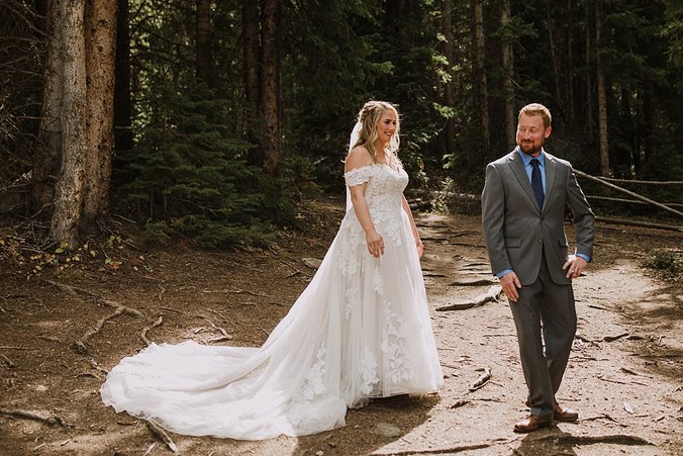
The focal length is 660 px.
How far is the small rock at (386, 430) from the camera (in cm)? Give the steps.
Opposite edges: (374, 427), (401, 433)
Physical size ≈ 21.1 cm
Size in the image = sqrt((401 - 374)^2 + (433 - 427)^2) = 28 px
Depth = focal length * physical size / size in the image = 660 * 21.1 / 28 = 497.4 cm
